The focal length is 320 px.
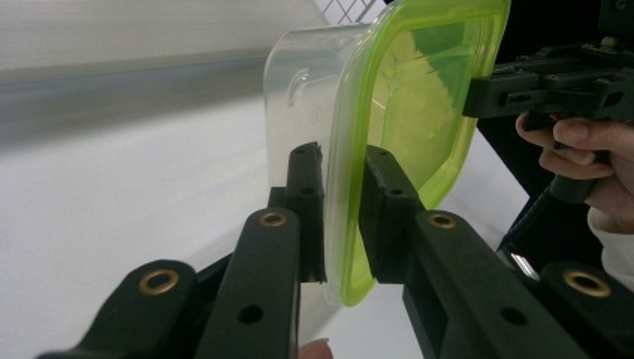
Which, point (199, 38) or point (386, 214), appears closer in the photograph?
point (386, 214)

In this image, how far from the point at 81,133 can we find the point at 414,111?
8.13 inches

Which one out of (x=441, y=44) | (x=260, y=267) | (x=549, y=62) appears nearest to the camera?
(x=260, y=267)

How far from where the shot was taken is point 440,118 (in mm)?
204

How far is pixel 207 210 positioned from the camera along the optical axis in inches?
8.81

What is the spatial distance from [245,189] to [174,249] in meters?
0.069

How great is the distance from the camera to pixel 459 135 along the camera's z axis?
0.725 ft

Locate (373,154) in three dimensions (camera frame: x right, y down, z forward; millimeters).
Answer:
(19, -8, 105)

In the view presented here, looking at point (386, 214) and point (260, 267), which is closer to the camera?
point (260, 267)

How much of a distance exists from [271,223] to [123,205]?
0.533 feet

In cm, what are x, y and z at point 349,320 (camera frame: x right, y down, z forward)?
(2.5, 10.7, 24.3)

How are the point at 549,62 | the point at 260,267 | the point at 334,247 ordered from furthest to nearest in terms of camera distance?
1. the point at 549,62
2. the point at 334,247
3. the point at 260,267

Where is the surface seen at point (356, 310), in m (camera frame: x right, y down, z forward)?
(0.032, 0.102, 0.251)

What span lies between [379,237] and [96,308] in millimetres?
163

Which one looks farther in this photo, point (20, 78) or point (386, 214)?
point (20, 78)

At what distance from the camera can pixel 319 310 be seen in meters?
0.233

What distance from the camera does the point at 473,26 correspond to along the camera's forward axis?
0.568 feet

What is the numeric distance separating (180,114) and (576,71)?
269 millimetres

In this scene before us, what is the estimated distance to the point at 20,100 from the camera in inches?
7.55

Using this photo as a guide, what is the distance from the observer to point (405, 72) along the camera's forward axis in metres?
0.171

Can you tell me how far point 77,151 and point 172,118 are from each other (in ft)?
0.217

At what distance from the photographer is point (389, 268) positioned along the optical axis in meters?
0.087

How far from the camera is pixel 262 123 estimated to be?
28.7 cm
